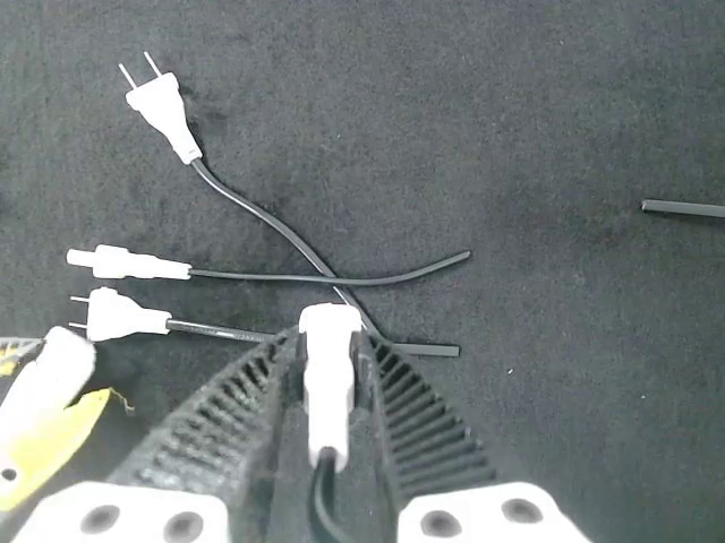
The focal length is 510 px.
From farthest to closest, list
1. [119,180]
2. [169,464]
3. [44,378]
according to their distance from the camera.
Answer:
[119,180] > [44,378] > [169,464]

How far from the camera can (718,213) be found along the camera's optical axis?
216mm

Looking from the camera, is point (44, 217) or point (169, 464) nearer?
point (169, 464)

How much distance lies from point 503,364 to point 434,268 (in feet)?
0.17

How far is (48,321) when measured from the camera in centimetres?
24.6

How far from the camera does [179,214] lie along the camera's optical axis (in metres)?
0.24

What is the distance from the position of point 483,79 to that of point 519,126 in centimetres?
2.6

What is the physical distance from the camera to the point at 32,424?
0.671 ft

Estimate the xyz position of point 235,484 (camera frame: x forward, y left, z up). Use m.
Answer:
(0.080, 0.019, -0.034)

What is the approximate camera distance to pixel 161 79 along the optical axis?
0.777ft

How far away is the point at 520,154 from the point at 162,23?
175 mm

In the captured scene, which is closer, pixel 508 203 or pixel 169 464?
pixel 169 464

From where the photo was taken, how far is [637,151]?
0.722ft

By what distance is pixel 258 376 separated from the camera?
0.350ft

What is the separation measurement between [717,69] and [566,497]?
7.60 inches

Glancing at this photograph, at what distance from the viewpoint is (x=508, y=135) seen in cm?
22.5

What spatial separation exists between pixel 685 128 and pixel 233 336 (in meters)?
0.22

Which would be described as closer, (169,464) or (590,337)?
(169,464)

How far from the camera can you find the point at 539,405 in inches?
8.77

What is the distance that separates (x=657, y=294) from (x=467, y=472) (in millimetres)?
176

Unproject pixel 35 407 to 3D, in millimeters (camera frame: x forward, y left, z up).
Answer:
(209, 130, -58)

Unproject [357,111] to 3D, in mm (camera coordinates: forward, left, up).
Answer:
(232, 0, 69)

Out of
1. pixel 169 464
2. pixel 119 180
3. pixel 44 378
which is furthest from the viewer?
pixel 119 180
